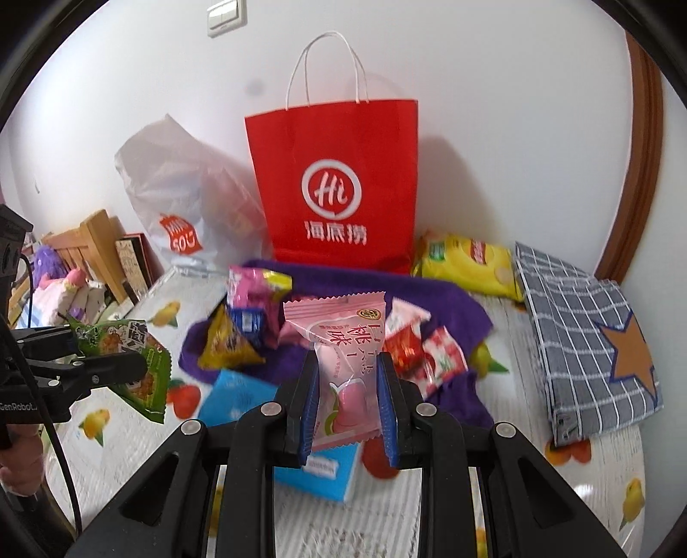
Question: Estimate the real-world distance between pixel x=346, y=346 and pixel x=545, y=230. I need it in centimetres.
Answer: 50.0 centimetres.

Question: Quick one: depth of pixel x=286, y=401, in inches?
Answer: 3.3 inches.

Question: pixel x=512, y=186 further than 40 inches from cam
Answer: No.

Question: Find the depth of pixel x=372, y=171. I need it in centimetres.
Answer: 29.8 centimetres.

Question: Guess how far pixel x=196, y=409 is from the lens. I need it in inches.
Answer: 10.3 inches.

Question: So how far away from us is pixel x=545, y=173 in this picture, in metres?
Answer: 0.336 metres.

